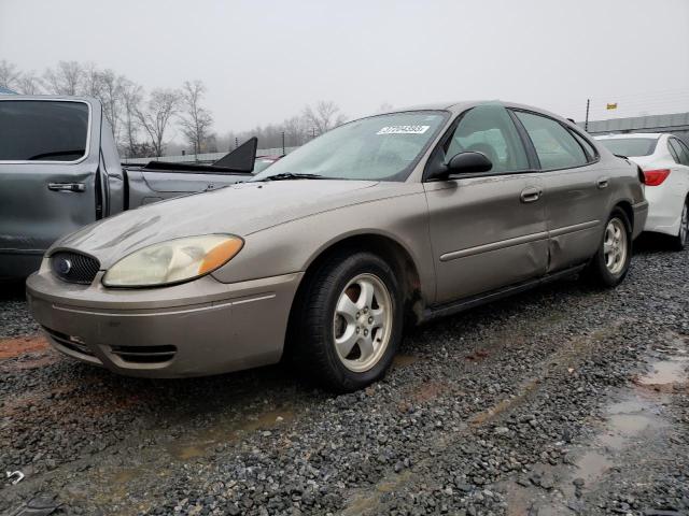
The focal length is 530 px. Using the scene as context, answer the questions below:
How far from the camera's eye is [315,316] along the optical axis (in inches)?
90.1

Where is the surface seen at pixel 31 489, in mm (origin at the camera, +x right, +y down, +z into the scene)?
(-1071, 794, 1802)

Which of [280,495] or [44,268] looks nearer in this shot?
[280,495]

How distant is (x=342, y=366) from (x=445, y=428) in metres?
0.53

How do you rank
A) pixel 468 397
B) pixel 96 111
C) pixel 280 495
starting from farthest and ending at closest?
pixel 96 111 → pixel 468 397 → pixel 280 495

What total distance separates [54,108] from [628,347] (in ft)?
14.6

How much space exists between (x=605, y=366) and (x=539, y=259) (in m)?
0.86

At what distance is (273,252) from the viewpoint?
221 centimetres

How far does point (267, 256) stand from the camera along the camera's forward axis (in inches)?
86.1

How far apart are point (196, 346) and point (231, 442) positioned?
1.37 ft

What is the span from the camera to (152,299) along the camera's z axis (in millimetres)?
2021

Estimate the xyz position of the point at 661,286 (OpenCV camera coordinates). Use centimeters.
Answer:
(264, 24, 438)

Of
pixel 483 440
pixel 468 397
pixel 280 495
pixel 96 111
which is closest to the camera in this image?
pixel 280 495

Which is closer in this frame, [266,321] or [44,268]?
[266,321]

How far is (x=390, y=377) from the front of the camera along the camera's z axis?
8.82 ft

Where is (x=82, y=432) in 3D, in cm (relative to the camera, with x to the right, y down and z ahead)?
(-109, 72, 218)

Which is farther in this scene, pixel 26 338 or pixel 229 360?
pixel 26 338

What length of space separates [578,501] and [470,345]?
147cm

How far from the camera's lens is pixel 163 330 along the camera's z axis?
2.02 meters

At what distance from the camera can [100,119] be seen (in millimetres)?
4266

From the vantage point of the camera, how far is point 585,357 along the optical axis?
2914 millimetres

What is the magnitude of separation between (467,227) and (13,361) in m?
2.66

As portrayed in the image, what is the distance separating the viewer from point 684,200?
19.5ft
